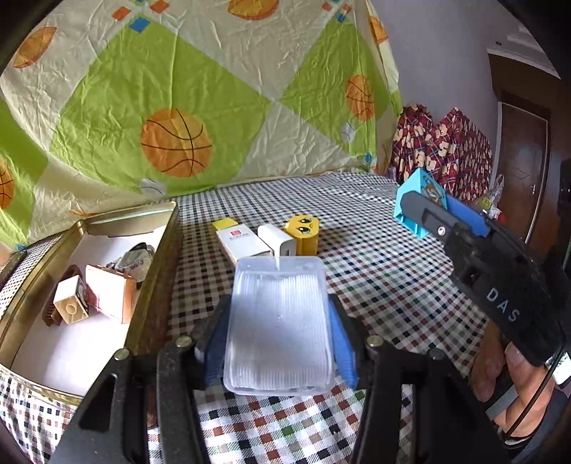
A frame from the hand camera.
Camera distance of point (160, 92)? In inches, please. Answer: Approx. 12.2 inches
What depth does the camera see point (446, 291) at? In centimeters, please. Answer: Approx. 19.1 centimeters
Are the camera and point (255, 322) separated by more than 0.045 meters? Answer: Yes
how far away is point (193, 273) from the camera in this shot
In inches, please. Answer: Approx. 9.1 inches
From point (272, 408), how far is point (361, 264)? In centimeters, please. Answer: Approx. 18.7 centimeters
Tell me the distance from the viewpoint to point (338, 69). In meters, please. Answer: Approx. 0.459 meters
